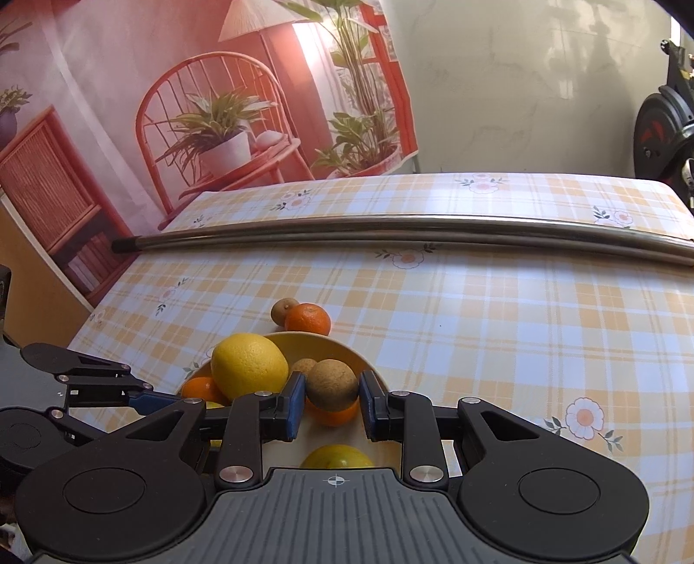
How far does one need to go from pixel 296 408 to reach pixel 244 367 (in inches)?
4.55

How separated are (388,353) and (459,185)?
0.264 meters

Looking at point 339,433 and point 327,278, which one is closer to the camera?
point 339,433

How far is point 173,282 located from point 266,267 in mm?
159

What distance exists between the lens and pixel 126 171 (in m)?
0.607

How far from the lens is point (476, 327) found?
0.771 ft

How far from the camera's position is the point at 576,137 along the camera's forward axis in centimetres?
90.5

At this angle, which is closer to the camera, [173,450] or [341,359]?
[173,450]

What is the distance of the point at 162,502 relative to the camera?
0.148 feet

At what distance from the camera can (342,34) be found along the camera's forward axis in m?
0.736

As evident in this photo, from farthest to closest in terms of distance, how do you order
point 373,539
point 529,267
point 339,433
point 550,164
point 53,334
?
1. point 550,164
2. point 53,334
3. point 529,267
4. point 339,433
5. point 373,539

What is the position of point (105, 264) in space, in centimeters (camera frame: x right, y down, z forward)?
(-56.3, -9.7, 66.0)

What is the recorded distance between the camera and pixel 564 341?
0.648 feet

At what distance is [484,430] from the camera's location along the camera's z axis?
7.1 cm

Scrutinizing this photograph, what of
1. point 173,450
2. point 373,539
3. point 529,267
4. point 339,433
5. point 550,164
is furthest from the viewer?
point 550,164

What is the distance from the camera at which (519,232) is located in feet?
0.851

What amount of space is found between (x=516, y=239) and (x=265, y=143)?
0.737 metres

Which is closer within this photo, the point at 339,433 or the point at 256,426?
the point at 256,426

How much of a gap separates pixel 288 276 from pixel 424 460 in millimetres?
302

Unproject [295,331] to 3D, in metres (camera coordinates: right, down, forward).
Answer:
(-0.030, 0.022, 0.260)

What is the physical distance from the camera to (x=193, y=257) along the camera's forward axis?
0.456 m

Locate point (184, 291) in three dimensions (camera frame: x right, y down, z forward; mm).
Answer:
(-195, -17, 399)

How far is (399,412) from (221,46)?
2.888 ft
